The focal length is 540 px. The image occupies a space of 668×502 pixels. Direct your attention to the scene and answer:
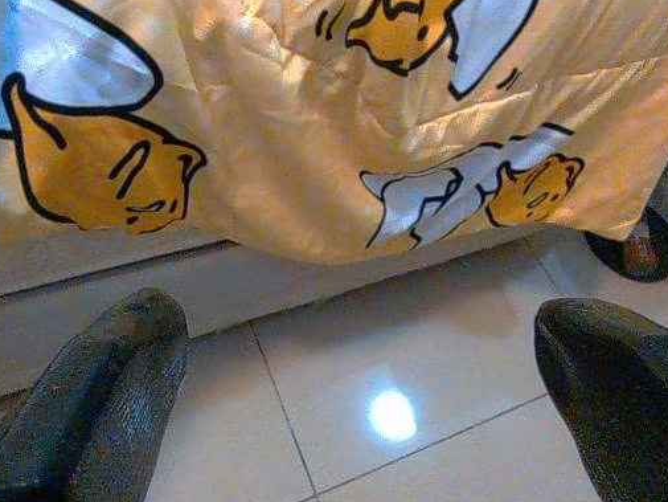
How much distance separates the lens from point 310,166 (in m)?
0.444

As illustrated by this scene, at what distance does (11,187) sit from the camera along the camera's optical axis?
1.144 feet

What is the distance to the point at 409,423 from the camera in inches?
30.67

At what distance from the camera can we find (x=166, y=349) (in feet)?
0.291

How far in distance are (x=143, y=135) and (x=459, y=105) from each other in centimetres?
25.3

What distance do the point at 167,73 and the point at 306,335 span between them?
0.535m

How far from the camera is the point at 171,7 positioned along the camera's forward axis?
0.316 metres

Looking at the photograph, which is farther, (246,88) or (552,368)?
(246,88)

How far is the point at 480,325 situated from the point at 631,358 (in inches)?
32.61

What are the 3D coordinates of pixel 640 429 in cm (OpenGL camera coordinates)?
(4.2, -2.4, -7.3)

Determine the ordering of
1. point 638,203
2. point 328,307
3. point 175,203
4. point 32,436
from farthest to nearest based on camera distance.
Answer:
point 328,307 → point 638,203 → point 175,203 → point 32,436

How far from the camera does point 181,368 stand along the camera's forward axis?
102 mm

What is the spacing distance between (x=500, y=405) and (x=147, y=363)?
82.1cm

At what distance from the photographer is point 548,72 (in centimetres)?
49.1

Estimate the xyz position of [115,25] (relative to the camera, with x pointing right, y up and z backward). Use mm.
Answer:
(-126, 130, -309)

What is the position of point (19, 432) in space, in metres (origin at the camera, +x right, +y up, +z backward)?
(-0.037, -0.021, -0.060)

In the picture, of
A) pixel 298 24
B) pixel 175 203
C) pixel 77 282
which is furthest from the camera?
pixel 77 282

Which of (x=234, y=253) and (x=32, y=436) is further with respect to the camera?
(x=234, y=253)

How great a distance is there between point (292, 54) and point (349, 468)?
0.569m

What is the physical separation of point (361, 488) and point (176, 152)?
1.762ft

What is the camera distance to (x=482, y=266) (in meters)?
0.922

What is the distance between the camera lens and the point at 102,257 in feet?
1.629

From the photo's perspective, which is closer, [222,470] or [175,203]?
[175,203]
